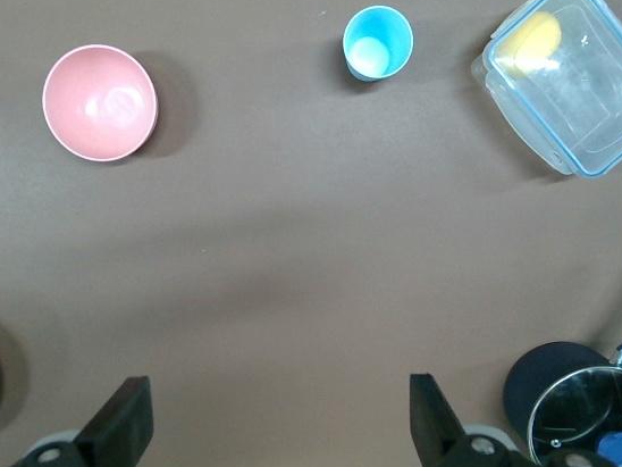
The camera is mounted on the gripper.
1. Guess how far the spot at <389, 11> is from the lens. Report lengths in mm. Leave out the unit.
487
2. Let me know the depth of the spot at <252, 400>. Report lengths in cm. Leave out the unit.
63.0
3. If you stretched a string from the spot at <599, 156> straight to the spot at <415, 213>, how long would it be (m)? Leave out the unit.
0.228
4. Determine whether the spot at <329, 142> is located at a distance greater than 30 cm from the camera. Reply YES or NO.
YES
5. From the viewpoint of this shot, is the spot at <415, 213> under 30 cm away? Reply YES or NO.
NO
